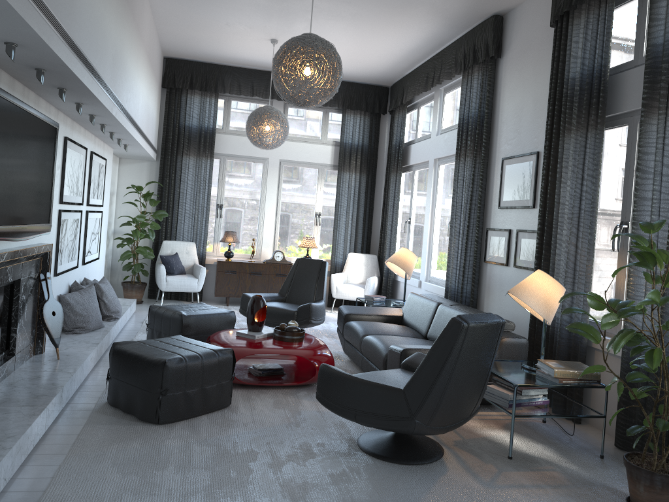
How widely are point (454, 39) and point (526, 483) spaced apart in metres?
4.77

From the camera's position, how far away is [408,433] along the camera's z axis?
2.85 meters

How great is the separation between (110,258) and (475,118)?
5.13m

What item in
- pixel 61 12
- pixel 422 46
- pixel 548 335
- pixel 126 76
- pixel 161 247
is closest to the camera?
pixel 61 12

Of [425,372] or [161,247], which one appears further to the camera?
[161,247]

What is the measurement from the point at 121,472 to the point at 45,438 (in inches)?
23.5

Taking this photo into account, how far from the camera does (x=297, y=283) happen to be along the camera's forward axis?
6.19 meters

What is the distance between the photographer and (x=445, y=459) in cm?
307

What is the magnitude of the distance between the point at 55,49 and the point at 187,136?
5.36 metres

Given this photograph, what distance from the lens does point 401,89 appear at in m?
7.90

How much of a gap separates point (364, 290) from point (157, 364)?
470 centimetres

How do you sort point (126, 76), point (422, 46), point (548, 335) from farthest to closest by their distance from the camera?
1. point (422, 46)
2. point (126, 76)
3. point (548, 335)

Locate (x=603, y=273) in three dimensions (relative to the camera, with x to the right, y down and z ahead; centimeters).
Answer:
(184, 31, 395)

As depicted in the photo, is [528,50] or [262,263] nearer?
[528,50]

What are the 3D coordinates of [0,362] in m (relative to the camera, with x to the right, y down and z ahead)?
(-1.95, 0.79, 3.38)

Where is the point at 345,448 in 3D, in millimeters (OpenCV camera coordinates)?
(58, 1183, 3101)

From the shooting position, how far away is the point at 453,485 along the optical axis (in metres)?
2.76

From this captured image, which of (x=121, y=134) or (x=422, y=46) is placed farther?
(x=422, y=46)

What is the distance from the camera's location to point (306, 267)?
6.24 metres

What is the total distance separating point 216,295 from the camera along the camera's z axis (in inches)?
303

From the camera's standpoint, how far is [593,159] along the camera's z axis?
3.92m

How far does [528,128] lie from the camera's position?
194 inches

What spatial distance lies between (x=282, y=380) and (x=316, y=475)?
5.21 ft
